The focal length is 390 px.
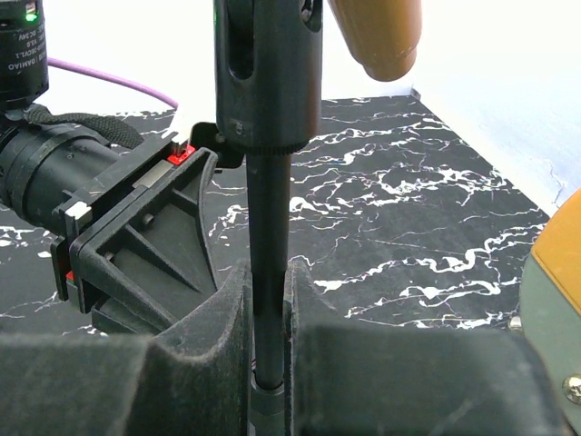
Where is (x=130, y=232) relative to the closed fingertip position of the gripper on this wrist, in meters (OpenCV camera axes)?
(-0.066, -0.012, 0.031)

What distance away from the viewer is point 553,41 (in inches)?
21.03

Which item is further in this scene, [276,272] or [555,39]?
[555,39]

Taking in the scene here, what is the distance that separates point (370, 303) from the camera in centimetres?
39.8

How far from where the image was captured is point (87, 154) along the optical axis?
0.687 feet

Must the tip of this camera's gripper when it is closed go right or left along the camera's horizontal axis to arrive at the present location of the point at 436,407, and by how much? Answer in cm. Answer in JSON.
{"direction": "right", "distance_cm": 1.8}

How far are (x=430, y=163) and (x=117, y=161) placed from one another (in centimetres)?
51.0

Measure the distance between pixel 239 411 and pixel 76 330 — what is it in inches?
11.89

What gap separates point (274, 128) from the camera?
0.090 m

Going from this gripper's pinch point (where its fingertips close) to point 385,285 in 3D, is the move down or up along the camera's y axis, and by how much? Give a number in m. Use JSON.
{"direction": "down", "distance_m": 0.053}

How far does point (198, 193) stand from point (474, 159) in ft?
1.797

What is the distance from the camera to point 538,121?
567mm

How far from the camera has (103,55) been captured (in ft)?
1.818

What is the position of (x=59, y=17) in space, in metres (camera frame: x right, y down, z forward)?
(-0.299, -0.259, 0.509)

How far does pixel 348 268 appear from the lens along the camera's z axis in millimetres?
428

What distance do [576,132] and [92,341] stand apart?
643 mm

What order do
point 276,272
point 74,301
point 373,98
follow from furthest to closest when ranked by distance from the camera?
point 373,98 > point 74,301 > point 276,272

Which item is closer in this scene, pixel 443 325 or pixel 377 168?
pixel 443 325

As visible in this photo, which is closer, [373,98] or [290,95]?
[290,95]

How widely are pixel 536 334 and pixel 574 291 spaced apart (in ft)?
0.190

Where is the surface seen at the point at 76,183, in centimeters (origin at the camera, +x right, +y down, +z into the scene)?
(-10.8, -1.7, 19.9)

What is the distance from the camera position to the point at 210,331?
0.080 metres

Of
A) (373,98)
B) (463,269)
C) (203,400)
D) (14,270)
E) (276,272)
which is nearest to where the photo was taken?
(203,400)

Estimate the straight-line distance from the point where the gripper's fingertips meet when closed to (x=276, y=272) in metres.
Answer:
0.031

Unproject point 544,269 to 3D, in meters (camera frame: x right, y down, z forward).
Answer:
(0.213, 0.043, 0.326)

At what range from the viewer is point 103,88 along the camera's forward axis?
580 millimetres

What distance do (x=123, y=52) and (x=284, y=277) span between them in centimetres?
56.0
